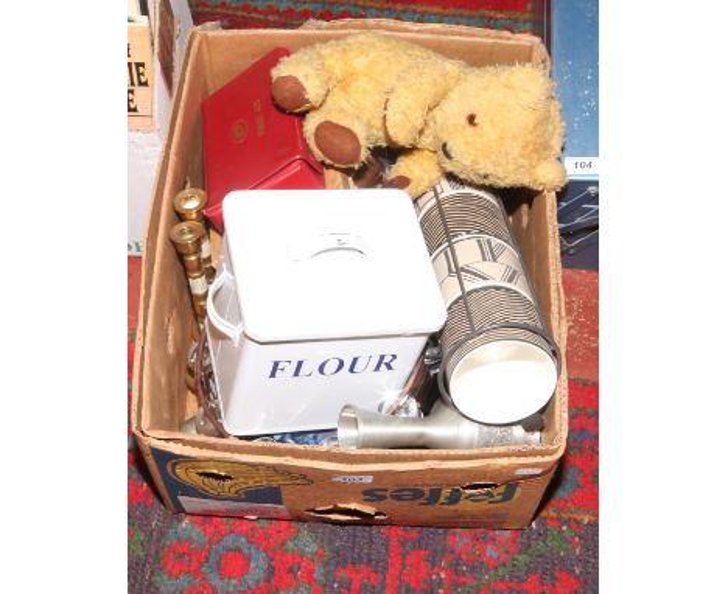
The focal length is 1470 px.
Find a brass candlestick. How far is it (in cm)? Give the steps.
Position in the image: (192, 262)
Opposite edges: (184, 221), (203, 322)
Span in pixels = √((203 - 184)² + (322 - 221)²) = 103 px
Physical span ≈ 10.4 cm
Depth = focal length × physical span / span in pixels = 1470 × 10.4 / 103 = 148.4 cm
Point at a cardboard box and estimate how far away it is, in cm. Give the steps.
Position in the image: (327, 468)
Opposite edges: (252, 30), (369, 520)
Span in pixels = √((369 - 252)² + (520 - 30)²) = 504 px
Physical span ≈ 50.3 cm
Depth = focal length × physical span / span in pixels = 1470 × 50.3 / 504 = 146.7 cm
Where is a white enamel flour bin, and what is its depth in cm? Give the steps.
Position in the image: (316, 305)
Opposite edges: (245, 433), (385, 190)
Span in pixels = √((385 - 245)² + (433 - 190)²) = 280 px
Physical span ≈ 25.8 cm
Depth = focal length × physical span / span in pixels = 1470 × 25.8 / 280 = 135.4 cm
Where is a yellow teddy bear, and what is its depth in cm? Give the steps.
Position in the image: (423, 114)
Opposite edges: (271, 73), (560, 145)
Span in pixels = √((560 - 271)² + (145 - 73)²) = 298 px
Physical span ≈ 30.1 cm
Depth = focal length × physical span / span in pixels = 1470 × 30.1 / 298 = 148.5 cm
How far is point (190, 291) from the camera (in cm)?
159.6
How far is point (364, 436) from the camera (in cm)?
140.8
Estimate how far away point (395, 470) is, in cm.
137.1
